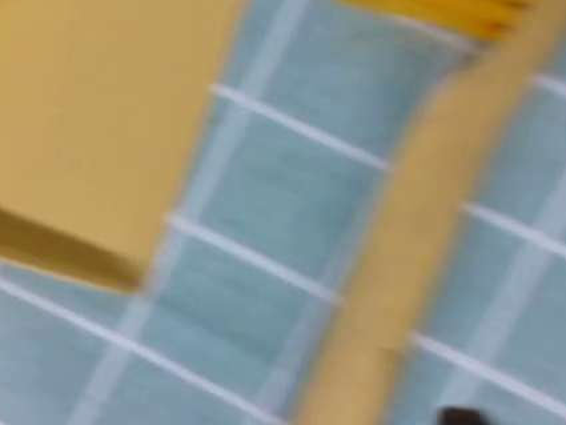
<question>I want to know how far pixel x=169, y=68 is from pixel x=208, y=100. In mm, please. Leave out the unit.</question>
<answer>15</answer>
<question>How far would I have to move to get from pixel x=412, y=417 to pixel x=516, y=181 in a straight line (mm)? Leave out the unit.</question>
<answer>75</answer>
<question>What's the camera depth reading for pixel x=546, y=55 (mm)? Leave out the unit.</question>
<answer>225</answer>
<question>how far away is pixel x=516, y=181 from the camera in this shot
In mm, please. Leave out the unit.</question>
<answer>236</answer>
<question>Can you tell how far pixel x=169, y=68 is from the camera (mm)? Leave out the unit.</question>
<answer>245</answer>
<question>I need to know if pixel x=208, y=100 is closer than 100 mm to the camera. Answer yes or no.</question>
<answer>No.</answer>
